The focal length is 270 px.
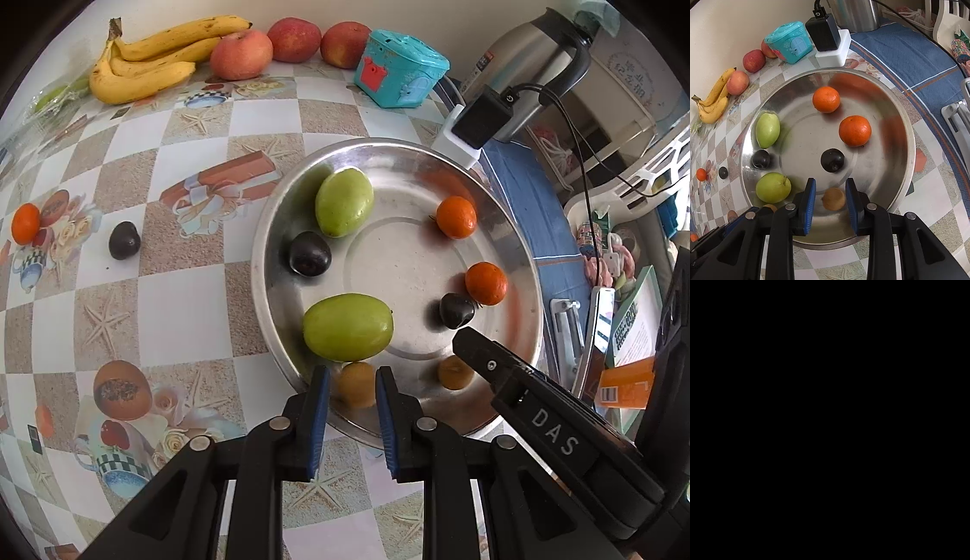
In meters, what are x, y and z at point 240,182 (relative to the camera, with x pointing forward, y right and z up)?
(0.171, -0.082, 0.091)

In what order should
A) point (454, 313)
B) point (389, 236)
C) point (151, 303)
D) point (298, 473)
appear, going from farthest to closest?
point (389, 236) → point (454, 313) → point (151, 303) → point (298, 473)

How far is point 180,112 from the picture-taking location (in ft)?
0.552

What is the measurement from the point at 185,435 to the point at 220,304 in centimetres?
8.6

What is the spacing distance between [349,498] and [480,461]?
0.121m

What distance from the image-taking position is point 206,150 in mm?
168

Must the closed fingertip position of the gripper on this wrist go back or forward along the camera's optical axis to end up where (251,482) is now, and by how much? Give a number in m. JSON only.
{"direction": "back", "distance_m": 0.080}

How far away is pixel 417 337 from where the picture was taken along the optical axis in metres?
0.183

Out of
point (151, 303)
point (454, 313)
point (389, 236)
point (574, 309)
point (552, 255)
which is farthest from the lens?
point (552, 255)

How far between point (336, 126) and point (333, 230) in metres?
0.131

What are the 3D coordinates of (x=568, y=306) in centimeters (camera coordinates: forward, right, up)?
(23.0, 25.4, -0.3)

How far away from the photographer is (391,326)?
14.5 cm

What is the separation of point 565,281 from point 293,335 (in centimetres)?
34.5

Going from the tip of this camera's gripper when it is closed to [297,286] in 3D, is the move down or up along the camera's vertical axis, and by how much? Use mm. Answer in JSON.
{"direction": "up", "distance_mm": 45}

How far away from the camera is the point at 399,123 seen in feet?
0.790

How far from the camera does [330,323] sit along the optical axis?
0.442 ft

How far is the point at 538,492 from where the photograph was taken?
1.73 inches

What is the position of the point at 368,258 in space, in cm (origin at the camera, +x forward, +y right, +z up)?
(18.7, 1.3, 3.2)

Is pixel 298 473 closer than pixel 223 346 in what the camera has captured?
Yes

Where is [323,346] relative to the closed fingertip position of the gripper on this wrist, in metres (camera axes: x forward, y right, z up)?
(0.005, -0.013, 0.012)

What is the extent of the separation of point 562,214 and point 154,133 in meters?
0.557

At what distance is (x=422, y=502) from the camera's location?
0.497 ft

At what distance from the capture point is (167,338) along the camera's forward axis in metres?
0.135

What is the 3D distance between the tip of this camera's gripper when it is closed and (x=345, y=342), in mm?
16

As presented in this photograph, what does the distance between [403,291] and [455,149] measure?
17.1 cm

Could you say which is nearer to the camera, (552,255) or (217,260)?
(217,260)

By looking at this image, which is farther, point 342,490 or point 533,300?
point 533,300
